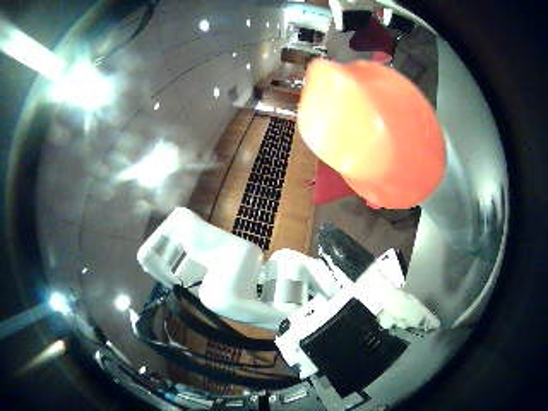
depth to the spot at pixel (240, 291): 17.2cm
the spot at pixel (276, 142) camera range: 358.6cm
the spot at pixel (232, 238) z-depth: 25.0cm
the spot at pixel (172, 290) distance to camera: 19.4cm
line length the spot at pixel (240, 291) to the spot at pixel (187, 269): 22.6cm
